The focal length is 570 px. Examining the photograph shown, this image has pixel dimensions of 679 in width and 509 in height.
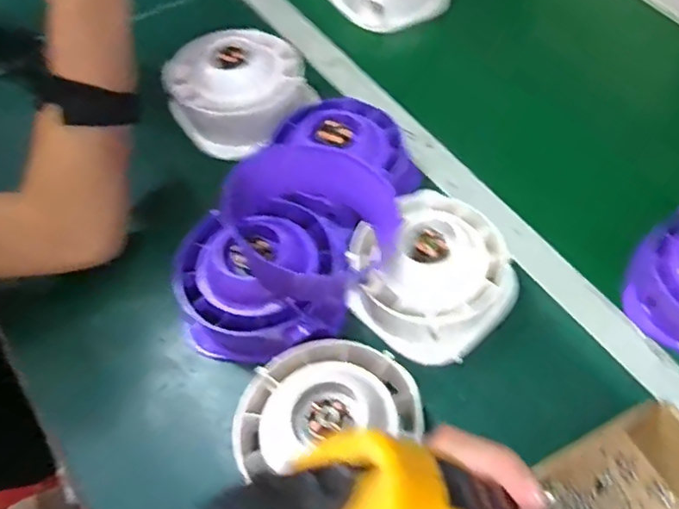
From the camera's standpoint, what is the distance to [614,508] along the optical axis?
1.279 feet

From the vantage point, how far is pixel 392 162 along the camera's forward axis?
54.0cm

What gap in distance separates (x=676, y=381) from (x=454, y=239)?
0.230 meters

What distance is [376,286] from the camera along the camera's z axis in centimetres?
46.9

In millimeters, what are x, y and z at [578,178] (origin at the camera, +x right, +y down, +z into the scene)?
(455, -144, 1024)

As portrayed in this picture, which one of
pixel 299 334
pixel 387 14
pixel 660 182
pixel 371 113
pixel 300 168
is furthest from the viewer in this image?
pixel 660 182

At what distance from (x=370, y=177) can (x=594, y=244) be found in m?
0.651

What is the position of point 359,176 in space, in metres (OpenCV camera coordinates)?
(0.022, -0.069, 0.515)

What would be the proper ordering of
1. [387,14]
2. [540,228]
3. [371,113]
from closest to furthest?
[371,113] < [387,14] < [540,228]

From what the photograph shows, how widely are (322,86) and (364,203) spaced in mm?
187

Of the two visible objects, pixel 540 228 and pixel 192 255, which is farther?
pixel 540 228

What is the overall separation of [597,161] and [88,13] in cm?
83.8

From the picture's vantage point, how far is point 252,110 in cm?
61.4

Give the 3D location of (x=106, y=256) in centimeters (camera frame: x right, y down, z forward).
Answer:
(-20.1, 0.4, 55.6)

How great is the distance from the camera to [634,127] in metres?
0.932

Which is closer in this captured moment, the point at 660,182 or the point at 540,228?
the point at 660,182

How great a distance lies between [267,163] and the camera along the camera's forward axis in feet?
1.659

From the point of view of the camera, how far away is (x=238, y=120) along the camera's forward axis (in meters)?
0.615

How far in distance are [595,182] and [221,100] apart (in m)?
0.702

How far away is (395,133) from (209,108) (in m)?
0.191

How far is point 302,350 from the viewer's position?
1.457 ft

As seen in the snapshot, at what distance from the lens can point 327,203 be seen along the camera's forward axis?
1.667 ft

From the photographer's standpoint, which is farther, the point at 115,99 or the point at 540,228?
the point at 540,228
